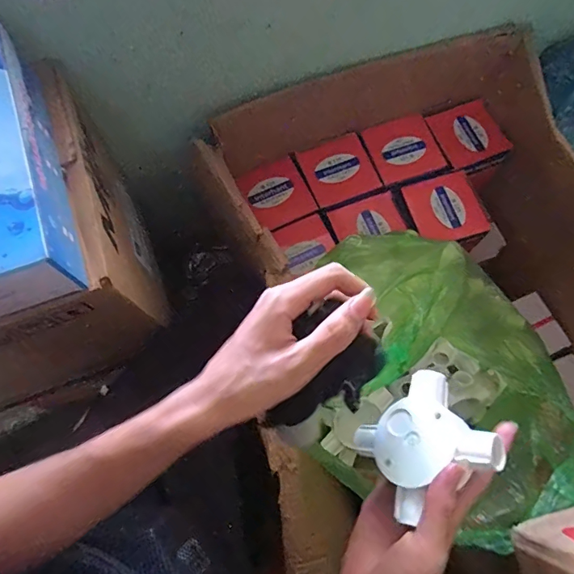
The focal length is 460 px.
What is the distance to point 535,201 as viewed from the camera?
0.873 m

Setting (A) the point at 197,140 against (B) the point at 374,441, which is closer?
(B) the point at 374,441

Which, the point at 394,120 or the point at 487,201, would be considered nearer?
the point at 394,120

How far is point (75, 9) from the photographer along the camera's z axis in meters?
0.481

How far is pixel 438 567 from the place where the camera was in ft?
0.939

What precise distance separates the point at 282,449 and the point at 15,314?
0.330 m

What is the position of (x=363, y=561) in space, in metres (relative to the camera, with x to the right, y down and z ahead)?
(0.054, 0.196, 0.326)

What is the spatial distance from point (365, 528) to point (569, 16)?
2.545 feet

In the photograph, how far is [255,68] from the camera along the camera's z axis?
0.626 metres

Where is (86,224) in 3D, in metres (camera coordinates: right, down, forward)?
(-0.196, -0.061, 0.448)

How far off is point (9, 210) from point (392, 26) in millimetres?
563

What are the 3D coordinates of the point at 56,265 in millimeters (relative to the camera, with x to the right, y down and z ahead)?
(-192, -18, 381)

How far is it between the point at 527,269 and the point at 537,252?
0.126 ft

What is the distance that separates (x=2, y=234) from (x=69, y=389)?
1.352 ft

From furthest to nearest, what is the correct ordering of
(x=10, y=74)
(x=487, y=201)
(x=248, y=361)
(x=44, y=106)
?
(x=487, y=201) → (x=44, y=106) → (x=10, y=74) → (x=248, y=361)

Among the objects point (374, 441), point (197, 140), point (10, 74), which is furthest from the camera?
point (197, 140)

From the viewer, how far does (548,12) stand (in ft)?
2.242

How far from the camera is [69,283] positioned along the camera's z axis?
414 mm

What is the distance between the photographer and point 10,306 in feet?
1.366

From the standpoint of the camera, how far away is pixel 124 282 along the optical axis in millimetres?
513

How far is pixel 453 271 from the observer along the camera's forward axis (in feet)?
1.937

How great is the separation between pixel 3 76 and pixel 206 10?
0.240 m

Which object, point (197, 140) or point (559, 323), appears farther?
point (559, 323)
